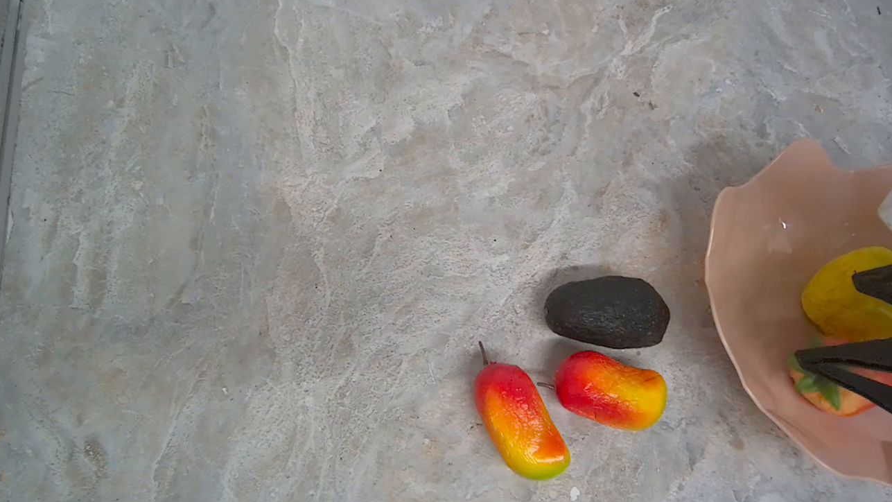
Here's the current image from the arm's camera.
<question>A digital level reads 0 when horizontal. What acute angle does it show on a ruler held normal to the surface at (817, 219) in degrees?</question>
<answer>about 64°</answer>
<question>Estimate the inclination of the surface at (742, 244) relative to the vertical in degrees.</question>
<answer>about 56°</answer>
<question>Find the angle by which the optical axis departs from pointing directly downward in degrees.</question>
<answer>about 21°</answer>
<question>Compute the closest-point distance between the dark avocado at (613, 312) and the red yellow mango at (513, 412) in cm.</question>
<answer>about 4.5 cm</answer>
